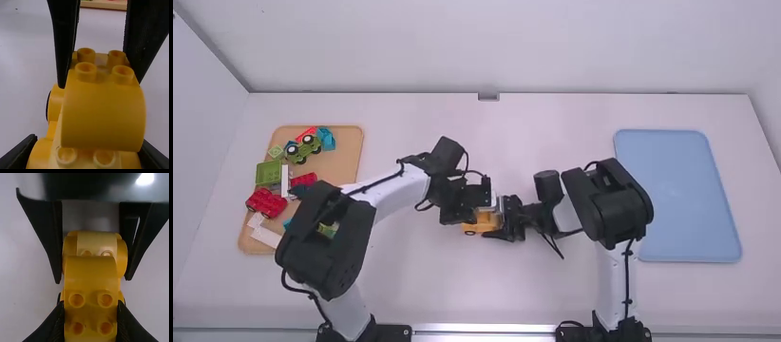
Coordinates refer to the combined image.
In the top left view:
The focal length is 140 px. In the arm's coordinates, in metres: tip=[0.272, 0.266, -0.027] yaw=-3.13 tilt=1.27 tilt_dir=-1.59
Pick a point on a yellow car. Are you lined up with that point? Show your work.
Yellow car: at (84, 167)
Going straight down, the gripper lands at: (83, 142)
Offset right in the image ≈ -0.001 m
Offset up in the image ≈ -0.024 m
Image right, in the arm's axes = (cos(yaw), sin(yaw)) = (cos(-3.13), sin(-3.13)) = (-1.000, -0.012)
Image up, in the arm's axes = (-sin(yaw), cos(yaw)) = (0.012, -1.000)
Move = offset right · image right + offset up · image up = -0.001 · (-1.000, -0.012) + (-0.024) · (0.012, -1.000) = (0.001, 0.024) m
Goal = tip + move = (0.272, 0.266) + (0.001, 0.024) = (0.273, 0.290) m
Distance to move = √(0.001² + 0.024²) = 0.024 m
Lined up (within 0.02 m)? 0.024 ≥ 0.02, so no
